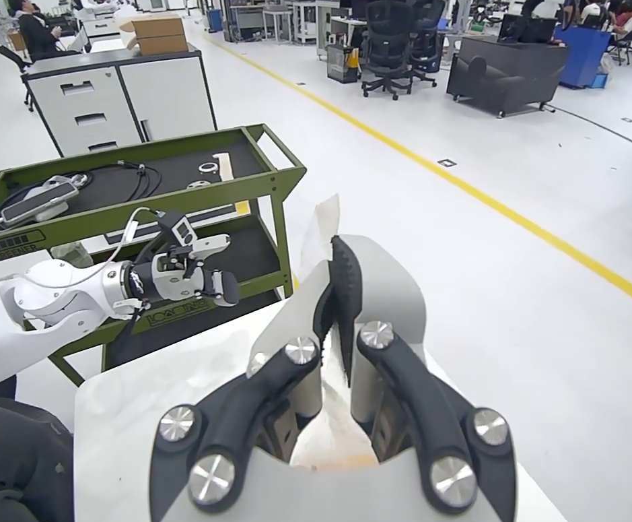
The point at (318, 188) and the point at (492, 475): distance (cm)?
The distance is about 213.6 cm.
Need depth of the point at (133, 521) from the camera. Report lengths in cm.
About 43.4 cm from the camera.
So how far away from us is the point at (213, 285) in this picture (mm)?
Around 512 mm.
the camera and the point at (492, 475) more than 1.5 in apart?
yes
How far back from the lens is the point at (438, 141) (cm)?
Close to 260.1 cm.
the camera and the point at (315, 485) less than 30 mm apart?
no
